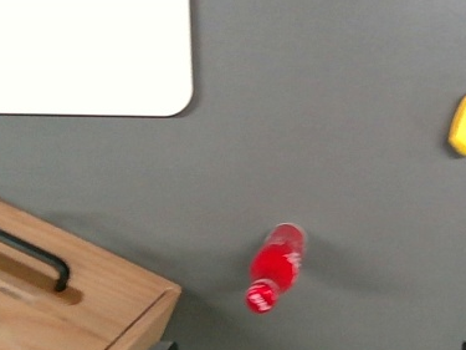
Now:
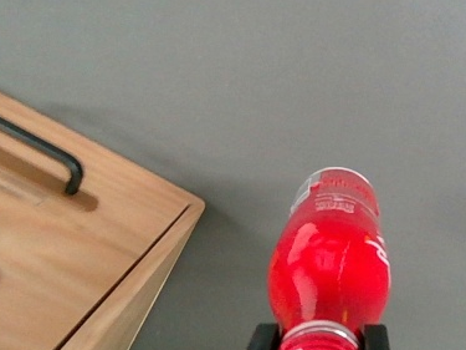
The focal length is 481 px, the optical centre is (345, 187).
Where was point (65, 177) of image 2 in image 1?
[55, 277]
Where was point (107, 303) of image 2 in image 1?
out of view
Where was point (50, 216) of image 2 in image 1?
[39, 311]
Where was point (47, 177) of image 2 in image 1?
[41, 278]
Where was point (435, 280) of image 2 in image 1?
[391, 347]
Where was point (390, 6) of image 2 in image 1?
[324, 114]
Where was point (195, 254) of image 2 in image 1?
[176, 334]
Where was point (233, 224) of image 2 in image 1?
[206, 305]
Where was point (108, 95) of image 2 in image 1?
[97, 202]
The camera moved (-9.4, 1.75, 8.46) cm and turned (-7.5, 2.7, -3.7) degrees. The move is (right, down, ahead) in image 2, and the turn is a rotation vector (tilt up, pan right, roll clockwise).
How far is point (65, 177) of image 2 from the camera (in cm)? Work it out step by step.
Match in image 1: (55, 277)
Lens distortion: small
With the camera's turn undone = (55, 277) rotated by (7.5, -2.7, 3.7) degrees = (24, 195)
Disparity in x = 24 − 65 = -41 px
Pixels from centre = 24 − 345 = -321 px
Depth = (focal length × move right − pixels from centre × move ahead) / disparity = (481 × (-9.4) − (-321) × 8.46) / (-41) = (-4521.4 − (-2715.66)) / (-41) = -1805.74 / (-41) = 44.0 cm
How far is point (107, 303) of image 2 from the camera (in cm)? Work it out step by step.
Match in image 1: out of view, so can't triangulate
Depth ≈ 33.4 cm
